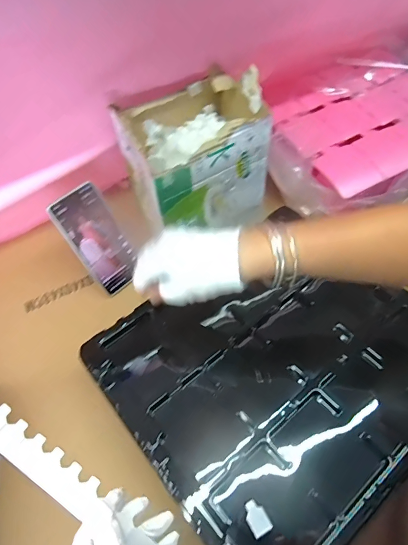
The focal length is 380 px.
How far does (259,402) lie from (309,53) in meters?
0.751

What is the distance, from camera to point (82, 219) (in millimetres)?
565

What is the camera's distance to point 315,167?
2.084 feet

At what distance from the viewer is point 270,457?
408mm

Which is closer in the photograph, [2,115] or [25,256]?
[2,115]

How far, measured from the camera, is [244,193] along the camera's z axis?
577 mm

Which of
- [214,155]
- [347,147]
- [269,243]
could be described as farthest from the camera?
[347,147]

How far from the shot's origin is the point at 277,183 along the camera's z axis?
2.202 ft

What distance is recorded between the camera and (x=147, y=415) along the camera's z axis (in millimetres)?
430

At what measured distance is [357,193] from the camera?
59.6 cm

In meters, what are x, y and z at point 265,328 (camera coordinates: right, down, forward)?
(0.097, 0.089, 0.603)

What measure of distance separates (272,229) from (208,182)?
0.183 meters

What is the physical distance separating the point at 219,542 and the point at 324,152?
574 millimetres

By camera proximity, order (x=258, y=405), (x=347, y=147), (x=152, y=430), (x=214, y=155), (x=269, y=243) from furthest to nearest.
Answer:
(x=347, y=147) → (x=258, y=405) → (x=214, y=155) → (x=152, y=430) → (x=269, y=243)

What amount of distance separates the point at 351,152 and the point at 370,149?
3.3 cm

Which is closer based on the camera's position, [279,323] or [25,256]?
[279,323]

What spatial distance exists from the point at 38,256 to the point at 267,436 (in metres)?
0.488

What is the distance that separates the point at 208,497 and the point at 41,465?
6.53 inches

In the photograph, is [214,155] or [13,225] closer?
[214,155]

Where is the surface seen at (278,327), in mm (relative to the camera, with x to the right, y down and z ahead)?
(118, 87, 601)

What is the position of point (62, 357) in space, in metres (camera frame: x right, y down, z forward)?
(-0.209, 0.126, 0.560)

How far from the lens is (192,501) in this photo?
0.376m

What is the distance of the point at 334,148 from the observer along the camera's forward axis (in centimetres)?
65.3
